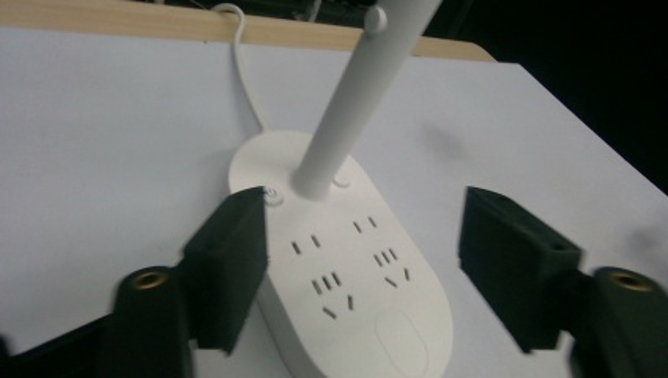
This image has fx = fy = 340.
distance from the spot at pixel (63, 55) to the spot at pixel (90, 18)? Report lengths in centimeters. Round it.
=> 8 cm.
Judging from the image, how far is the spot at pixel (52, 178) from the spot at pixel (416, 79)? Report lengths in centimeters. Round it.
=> 38 cm.
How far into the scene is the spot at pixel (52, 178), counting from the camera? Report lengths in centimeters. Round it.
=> 19 cm.
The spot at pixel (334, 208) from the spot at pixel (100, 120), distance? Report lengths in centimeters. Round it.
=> 16 cm.
